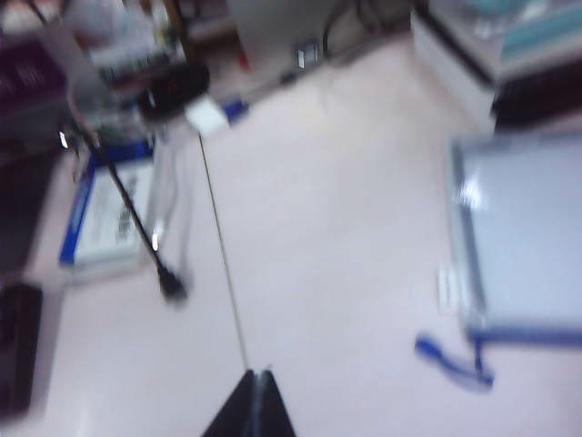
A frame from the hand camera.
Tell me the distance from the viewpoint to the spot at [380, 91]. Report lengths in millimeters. 532 millimeters
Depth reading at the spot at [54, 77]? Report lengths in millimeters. 518 millimeters
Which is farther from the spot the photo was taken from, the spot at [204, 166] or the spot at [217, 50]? The spot at [217, 50]
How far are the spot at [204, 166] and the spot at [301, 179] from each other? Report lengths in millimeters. 129 millimeters
